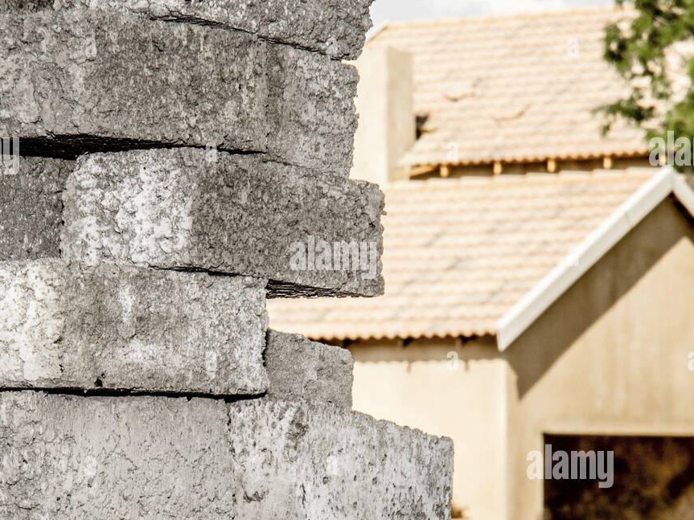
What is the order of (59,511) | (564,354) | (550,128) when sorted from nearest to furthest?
(59,511), (564,354), (550,128)

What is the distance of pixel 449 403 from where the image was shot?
1942 centimetres

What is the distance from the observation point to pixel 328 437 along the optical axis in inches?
228

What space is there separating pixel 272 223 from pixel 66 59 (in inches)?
35.2

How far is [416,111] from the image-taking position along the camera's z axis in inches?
979

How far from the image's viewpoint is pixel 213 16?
5588mm

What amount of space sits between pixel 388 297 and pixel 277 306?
165cm

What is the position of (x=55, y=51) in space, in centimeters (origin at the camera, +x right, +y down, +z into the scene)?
(-89, -64, 526)

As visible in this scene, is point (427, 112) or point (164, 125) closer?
point (164, 125)

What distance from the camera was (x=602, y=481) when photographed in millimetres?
23020

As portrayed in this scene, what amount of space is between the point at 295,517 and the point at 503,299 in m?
13.4

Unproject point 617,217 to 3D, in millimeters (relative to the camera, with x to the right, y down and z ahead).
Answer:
(3136, -494, 19978)

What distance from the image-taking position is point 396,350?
1966cm

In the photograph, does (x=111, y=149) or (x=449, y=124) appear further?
(x=449, y=124)

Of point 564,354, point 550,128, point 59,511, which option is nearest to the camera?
point 59,511

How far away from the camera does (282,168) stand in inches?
225

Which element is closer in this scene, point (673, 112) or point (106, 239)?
point (106, 239)

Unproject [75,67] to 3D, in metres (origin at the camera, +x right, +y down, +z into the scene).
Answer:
(-0.83, -0.59, 5.24)

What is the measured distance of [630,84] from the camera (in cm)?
2379

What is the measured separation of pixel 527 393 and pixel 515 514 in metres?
1.38

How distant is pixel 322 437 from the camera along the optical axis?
18.9 feet

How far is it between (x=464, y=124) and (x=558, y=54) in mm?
2268

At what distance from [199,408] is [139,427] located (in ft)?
0.83
